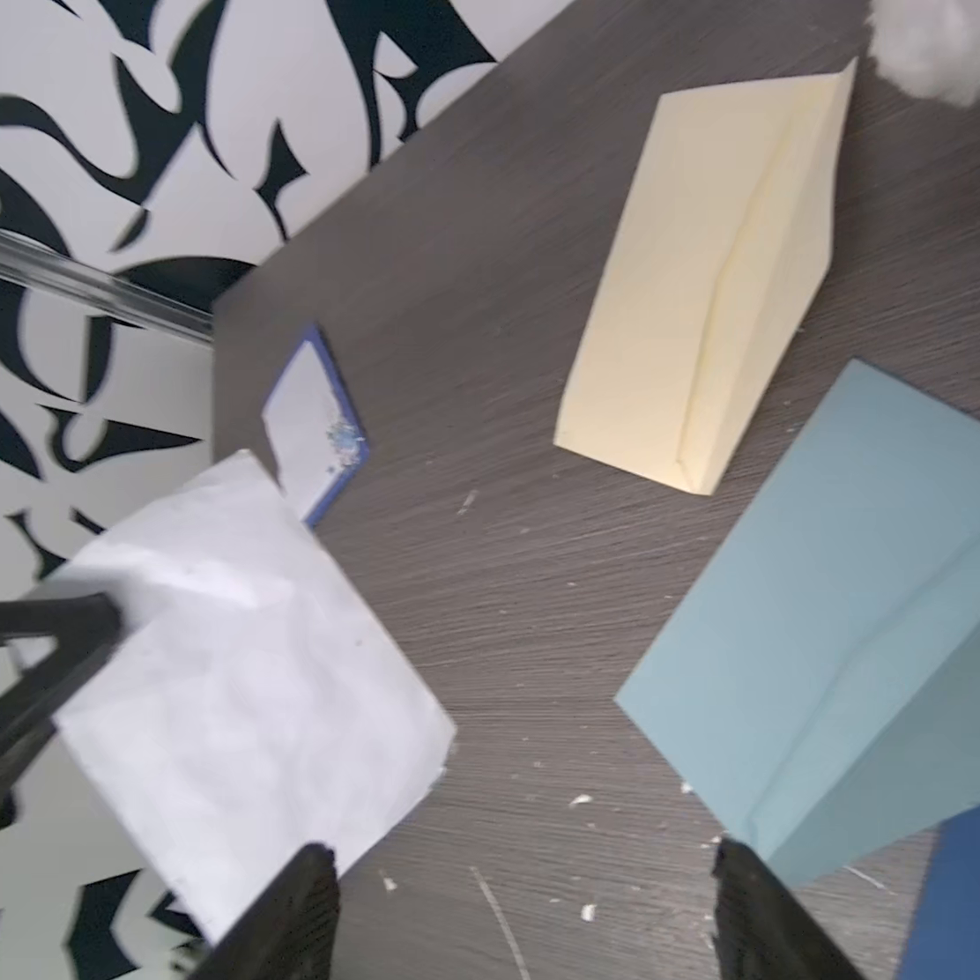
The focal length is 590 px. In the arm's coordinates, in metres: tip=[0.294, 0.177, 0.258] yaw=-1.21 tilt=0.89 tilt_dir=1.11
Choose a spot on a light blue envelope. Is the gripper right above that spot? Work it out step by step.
Light blue envelope: at (834, 685)
Where the gripper would land: (871, 712)
Gap right in the image ≈ -0.015 m
Gap up in the image ≈ 0.010 m
Image right, in the arm's axes = (cos(yaw), sin(yaw)) = (cos(-1.21), sin(-1.21)) = (0.353, -0.936)
Image up, in the arm's axes = (-sin(yaw), cos(yaw)) = (0.936, 0.353)
Move = gap right × image right + gap up × image up = -0.015 × (0.353, -0.936) + 0.010 × (0.936, 0.353) = (0.004, 0.018) m
Target = tip + move = (0.294, 0.177) + (0.004, 0.018) = (0.298, 0.195) m
Length of the move = √(0.004² + 0.018²) = 0.018 m
Lined up (within 0.02 m)? 0.018 < 0.02, so yes
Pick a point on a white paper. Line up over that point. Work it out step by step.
White paper: at (258, 732)
Where the gripper would land: (871, 712)
Gap right in the image ≈ -0.121 m
Gap up in the image ≈ 0.006 m (as if seen from straight overhead; perspective puts the point's pixel below the landing spot)
Image right, in the arm's axes = (cos(yaw), sin(yaw)) = (cos(-1.21), sin(-1.21)) = (0.353, -0.936)
Image up, in the arm's axes = (-sin(yaw), cos(yaw)) = (0.936, 0.353)
Move = gap right × image right + gap up × image up = -0.121 × (0.353, -0.936) + 0.006 × (0.936, 0.353) = (-0.037, 0.115) m
Target = tip + move = (0.294, 0.177) + (-0.037, 0.115) = (0.257, 0.292) m
Length of the move = √((-0.037)² + 0.115²) = 0.121 m
Lined up before the move (within 0.02 m)? 0.121 ≥ 0.02, so no
